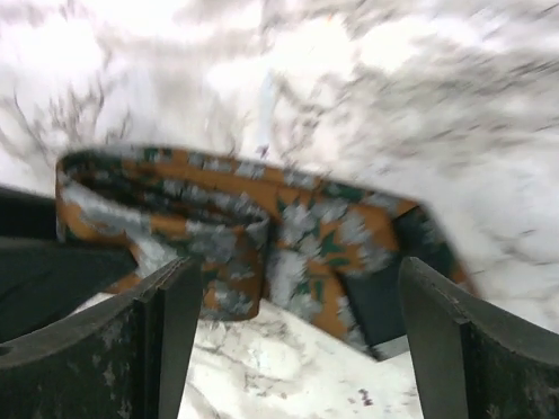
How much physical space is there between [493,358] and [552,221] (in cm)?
11.6

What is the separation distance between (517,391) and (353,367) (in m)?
0.17

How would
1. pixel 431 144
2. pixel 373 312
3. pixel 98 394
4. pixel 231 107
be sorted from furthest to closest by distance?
pixel 231 107 > pixel 373 312 > pixel 431 144 > pixel 98 394

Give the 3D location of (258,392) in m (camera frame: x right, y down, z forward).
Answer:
(-0.012, 0.111, 0.267)

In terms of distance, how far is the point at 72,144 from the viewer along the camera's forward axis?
30.6 cm

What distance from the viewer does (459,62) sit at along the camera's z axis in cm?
16.5

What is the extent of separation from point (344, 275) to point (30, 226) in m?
0.17

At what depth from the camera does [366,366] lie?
8.69 inches

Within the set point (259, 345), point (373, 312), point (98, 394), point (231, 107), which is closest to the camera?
point (98, 394)

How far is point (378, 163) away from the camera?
192 mm

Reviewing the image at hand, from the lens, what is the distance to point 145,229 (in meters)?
0.20

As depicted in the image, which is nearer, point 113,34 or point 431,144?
point 431,144

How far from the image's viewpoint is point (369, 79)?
0.609ft

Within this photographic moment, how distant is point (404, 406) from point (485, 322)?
0.15 metres

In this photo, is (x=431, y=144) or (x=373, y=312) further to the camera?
(x=373, y=312)

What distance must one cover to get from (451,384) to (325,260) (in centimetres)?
11.8

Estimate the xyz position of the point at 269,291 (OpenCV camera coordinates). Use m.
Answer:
(-0.005, 0.043, 0.234)

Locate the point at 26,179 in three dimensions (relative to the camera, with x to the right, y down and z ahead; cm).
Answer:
(-19.1, -2.3, 34.7)

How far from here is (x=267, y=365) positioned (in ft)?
0.85

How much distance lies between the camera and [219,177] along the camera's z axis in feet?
0.75

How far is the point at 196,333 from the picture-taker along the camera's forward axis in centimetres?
28.4

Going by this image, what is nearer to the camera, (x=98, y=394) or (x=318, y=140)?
(x=98, y=394)

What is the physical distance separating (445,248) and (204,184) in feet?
0.40
